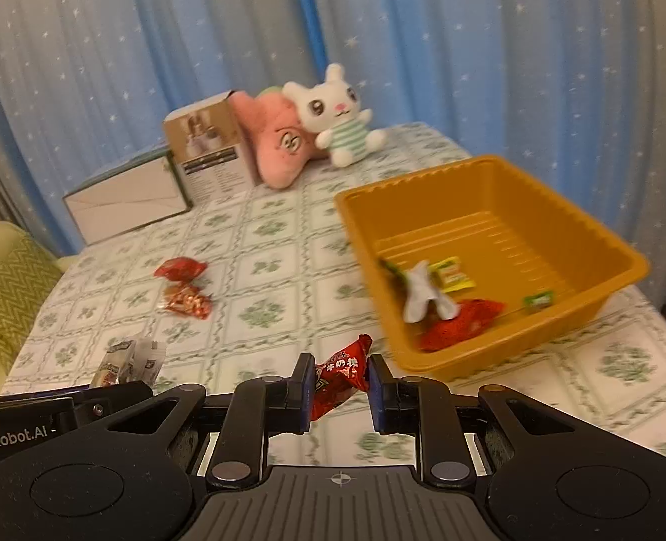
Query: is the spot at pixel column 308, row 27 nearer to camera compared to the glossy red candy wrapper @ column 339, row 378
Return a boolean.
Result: False
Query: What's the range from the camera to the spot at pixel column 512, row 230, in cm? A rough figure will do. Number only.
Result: 40
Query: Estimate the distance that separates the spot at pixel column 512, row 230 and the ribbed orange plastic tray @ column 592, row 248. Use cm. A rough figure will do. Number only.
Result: 13
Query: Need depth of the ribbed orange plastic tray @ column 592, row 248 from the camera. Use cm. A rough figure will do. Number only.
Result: 28
